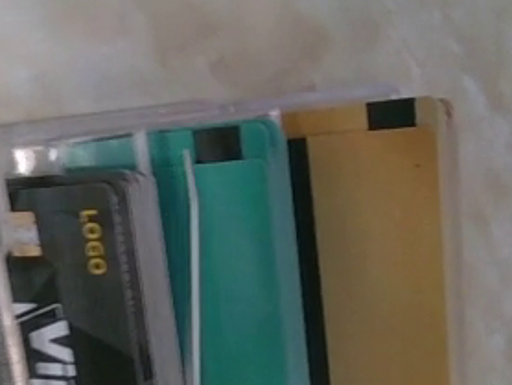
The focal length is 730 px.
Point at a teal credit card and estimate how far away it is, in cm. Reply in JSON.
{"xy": [255, 371], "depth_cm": 18.2}
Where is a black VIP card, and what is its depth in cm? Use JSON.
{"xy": [74, 255], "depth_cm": 17.4}
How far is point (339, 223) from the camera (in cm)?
18.8
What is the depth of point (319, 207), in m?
0.189
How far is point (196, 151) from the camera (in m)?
0.174
